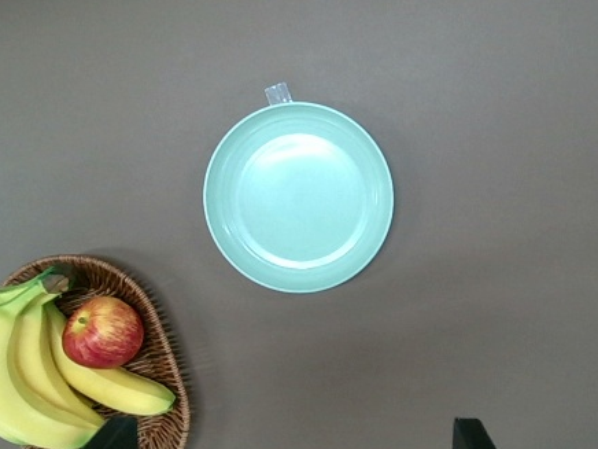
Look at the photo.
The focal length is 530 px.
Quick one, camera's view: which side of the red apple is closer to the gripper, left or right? right
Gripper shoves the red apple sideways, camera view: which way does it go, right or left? left
